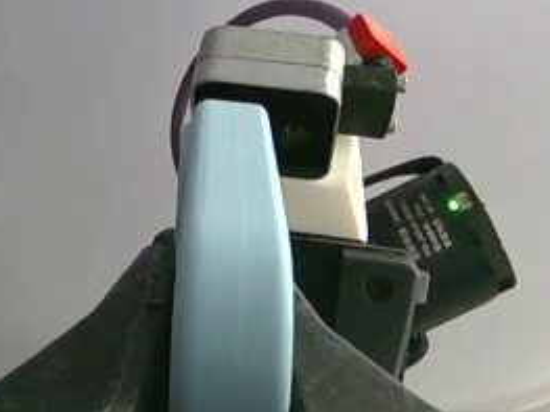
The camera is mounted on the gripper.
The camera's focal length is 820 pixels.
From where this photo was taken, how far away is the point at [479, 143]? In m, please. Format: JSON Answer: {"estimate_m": 0.805}
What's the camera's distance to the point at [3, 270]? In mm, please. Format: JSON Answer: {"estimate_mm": 735}
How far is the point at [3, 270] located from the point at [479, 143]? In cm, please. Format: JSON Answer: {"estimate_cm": 46.7}
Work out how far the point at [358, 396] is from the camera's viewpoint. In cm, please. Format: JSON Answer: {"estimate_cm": 8.5}
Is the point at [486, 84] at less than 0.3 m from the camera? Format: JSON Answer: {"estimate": false}
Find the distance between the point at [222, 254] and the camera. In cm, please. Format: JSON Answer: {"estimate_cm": 9.5}
